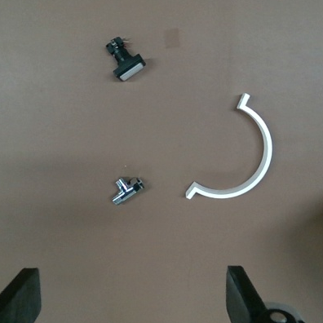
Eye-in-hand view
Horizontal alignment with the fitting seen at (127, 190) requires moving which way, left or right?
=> left
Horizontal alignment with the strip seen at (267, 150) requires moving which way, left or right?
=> right
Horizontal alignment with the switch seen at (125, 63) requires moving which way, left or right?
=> left
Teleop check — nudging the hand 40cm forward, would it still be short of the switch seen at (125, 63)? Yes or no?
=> No
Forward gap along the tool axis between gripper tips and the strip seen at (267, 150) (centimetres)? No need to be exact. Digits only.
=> 35
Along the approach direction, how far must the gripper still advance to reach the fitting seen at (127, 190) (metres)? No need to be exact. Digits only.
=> 0.37
